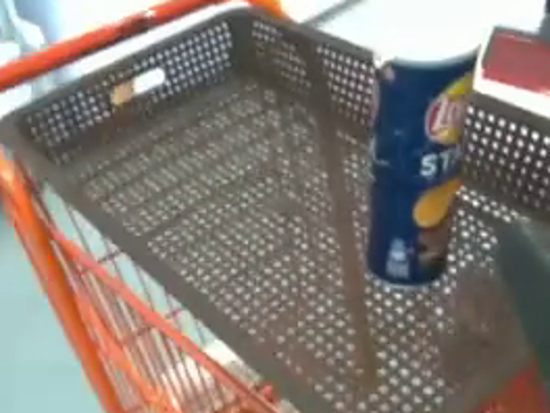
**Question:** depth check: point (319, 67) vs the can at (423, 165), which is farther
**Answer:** Point (319, 67).

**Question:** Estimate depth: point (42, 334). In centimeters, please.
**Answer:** 137.3 cm.

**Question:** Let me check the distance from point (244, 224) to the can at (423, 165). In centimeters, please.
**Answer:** 20.4 cm.

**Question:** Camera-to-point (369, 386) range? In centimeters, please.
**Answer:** 50.3 cm.

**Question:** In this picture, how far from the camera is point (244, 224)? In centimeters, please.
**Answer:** 64.0 cm.

